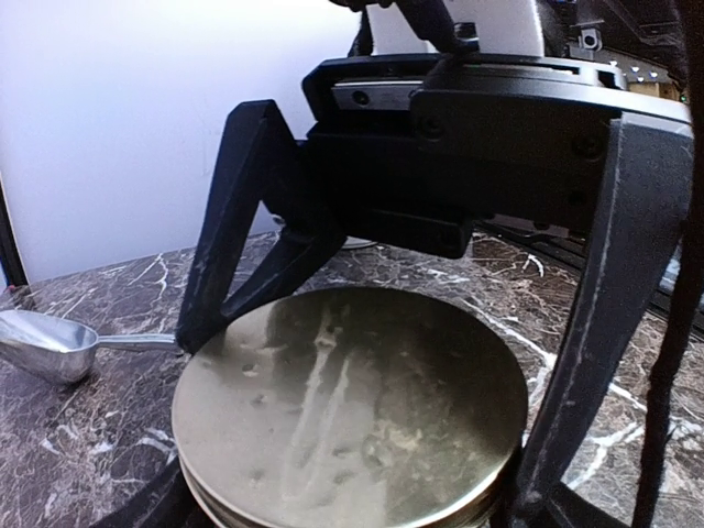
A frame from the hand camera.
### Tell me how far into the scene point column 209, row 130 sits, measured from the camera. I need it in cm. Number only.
54.2

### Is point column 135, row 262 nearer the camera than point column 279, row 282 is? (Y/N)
N

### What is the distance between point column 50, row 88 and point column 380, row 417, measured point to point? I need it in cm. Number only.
69.6

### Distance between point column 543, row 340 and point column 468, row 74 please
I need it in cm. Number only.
19.6

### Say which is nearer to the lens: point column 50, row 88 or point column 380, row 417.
point column 380, row 417

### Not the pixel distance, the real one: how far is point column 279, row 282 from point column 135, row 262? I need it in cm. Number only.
45.4

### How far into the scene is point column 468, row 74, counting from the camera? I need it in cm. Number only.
8.5

